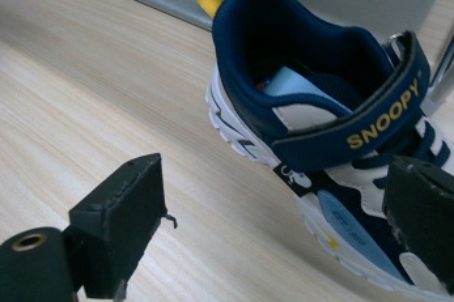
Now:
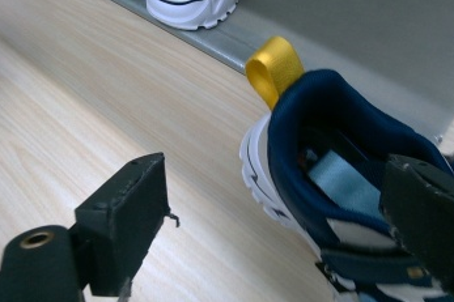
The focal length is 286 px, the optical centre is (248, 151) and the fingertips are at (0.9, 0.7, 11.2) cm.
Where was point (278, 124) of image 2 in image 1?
[221, 28]
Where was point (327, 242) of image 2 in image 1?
[278, 136]
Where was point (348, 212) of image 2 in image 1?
[290, 95]
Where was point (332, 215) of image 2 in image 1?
[277, 102]
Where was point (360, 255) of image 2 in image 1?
[304, 135]
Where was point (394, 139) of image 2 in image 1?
[337, 41]
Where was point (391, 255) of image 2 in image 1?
[332, 126]
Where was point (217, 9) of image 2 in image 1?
out of view
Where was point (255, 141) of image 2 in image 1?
[215, 79]
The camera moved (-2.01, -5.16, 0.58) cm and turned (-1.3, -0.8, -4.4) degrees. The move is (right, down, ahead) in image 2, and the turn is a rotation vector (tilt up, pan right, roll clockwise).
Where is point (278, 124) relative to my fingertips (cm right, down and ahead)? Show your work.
In image 1: (221, 28)
Lens distortion: small
Without the rotation = (221, 28) rotated by (1.3, 0.8, 4.4) degrees = (235, 19)
Parallax in y = 19 - 124 = -105 px
Pixels from centre = 19 - 151 = -132 px
Depth = (focal length * move down - pixels from centre * move ahead) / parallax = (286 * (-5.16) - (-132) * 0.58) / (-105) = (-1475.76 - (-76.56)) / (-105) = -1399.2 / (-105) = 13.3 cm
Right of the camera = (x - centre x) * depth / focal length = (278 - 248) * 13.3 / 286 = 1.4 cm
Down from the camera = (y - centre y) * depth / focal length = (124 - 151) * 13.3 / 286 = -1.3 cm
Offset = (right, down, depth) - fingertips = (1.4, -1.3, 13.3) - (0.9, 0.7, 11.2) = (0.5, -2.0, 2.1) cm
Between the fingers? no
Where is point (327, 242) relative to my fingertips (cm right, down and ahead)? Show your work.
In image 1: (278, 136)
Lens distortion: small
Without the rotation = (278, 136) rotated by (1.3, 0.8, 4.4) degrees = (283, 132)
Parallax in y = 132 - 242 = -110 px
Pixels from centre = 132 - 151 = -19 px
Depth = (focal length * move down - pixels from centre * move ahead) / parallax = (286 * (-5.16) - (-19) * 0.58) / (-110) = (-1475.76 - (-11.02)) / (-110) = -1464.74 / (-110) = 13.3 cm
Right of the camera = (x - centre x) * depth / focal length = (327 - 248) * 13.3 / 286 = 3.7 cm
Down from the camera = (y - centre y) * depth / focal length = (242 - 151) * 13.3 / 286 = 4.2 cm
Offset = (right, down, depth) - fingertips = (3.7, 4.2, 13.3) - (0.9, 0.7, 11.2) = (2.8, 3.5, 2.1) cm
Between the fingers? no
